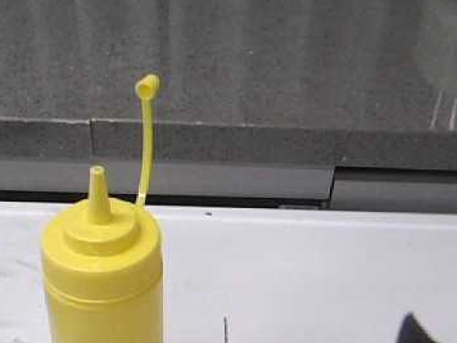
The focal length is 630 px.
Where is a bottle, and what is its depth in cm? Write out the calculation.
Location: (102, 244)
Endpoints: (44, 274), (162, 271)
Apparent span = sqrt((162 - 44)**2 + (274 - 271)**2) = 118 px
Actual span ~ 5.8 cm
Depth = focal length * actual span / apparent span = 630 * 5.8 / 118 = 31.0 cm
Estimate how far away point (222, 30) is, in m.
0.73
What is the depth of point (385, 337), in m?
0.48
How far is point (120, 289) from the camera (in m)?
0.30
